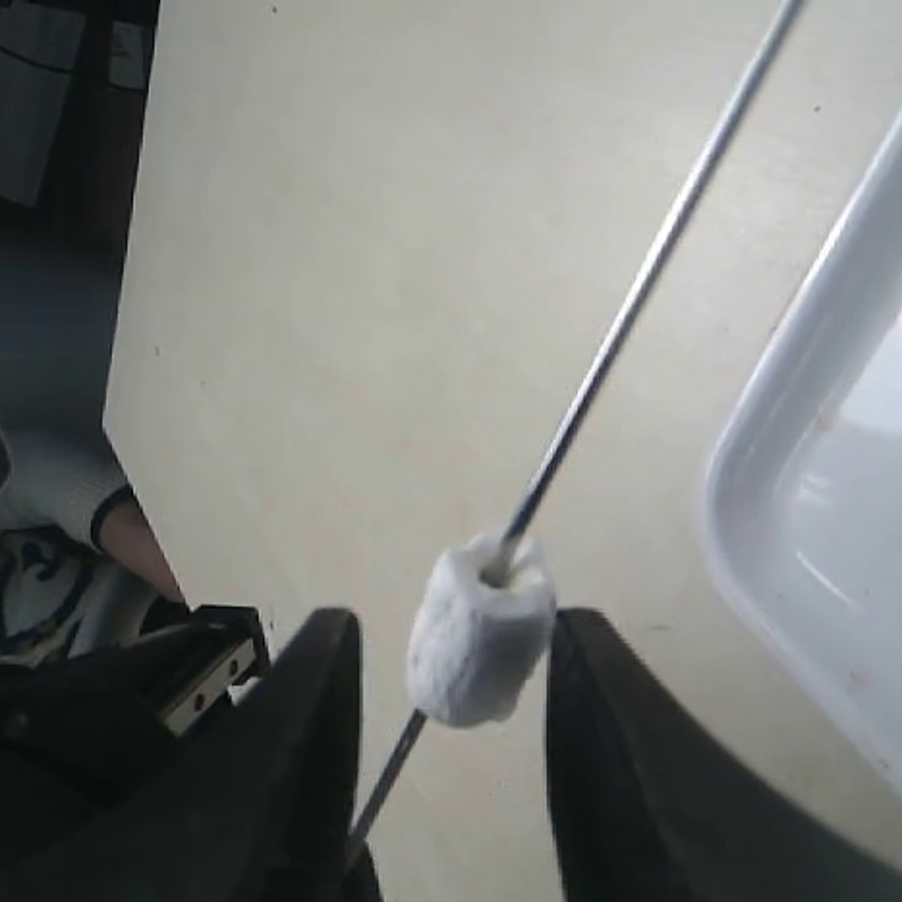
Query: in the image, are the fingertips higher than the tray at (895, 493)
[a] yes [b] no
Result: [b] no
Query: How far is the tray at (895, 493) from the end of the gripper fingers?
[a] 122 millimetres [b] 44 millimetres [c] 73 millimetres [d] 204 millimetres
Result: [a] 122 millimetres
